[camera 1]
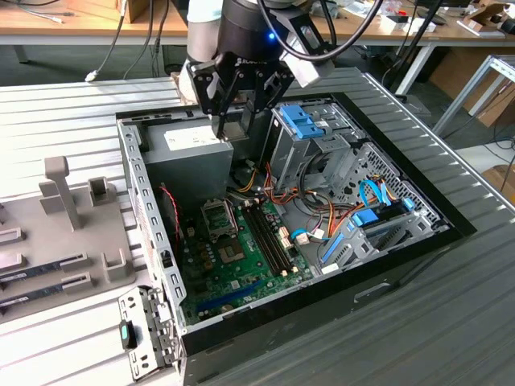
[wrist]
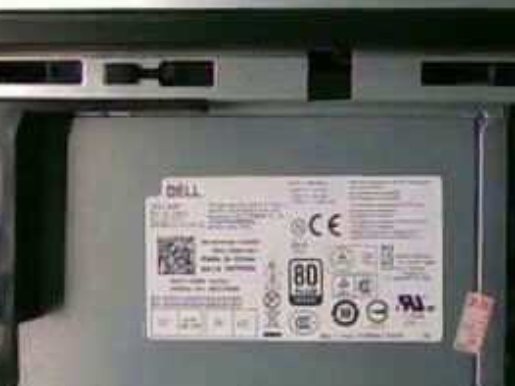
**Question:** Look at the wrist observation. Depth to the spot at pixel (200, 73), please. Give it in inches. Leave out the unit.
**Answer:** 7.8

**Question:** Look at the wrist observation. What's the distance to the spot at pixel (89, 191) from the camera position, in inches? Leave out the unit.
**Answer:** 8.4

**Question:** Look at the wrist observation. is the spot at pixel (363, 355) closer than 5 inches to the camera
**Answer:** No.

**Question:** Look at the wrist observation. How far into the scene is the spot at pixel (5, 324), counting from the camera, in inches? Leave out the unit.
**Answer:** 8.2

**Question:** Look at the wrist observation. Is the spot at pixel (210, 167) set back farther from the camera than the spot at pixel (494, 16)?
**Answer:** Yes.

